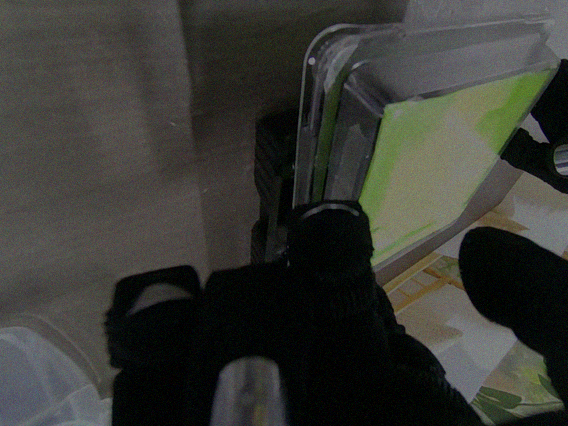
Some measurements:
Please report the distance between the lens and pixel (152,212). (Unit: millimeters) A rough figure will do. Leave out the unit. 167
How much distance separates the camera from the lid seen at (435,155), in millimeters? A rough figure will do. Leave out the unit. 143
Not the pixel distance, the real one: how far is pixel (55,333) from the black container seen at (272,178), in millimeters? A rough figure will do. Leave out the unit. 140
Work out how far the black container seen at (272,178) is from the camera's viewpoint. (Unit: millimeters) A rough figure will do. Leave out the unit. 167
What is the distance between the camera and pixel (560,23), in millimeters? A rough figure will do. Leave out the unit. 291
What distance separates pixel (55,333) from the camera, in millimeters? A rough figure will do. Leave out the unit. 182
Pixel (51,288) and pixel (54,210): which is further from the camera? pixel (51,288)
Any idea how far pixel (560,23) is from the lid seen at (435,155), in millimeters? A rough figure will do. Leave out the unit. 303
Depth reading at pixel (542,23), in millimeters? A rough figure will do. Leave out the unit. 152
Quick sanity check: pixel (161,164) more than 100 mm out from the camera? yes
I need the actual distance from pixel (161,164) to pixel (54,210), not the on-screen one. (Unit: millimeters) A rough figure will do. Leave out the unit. 44
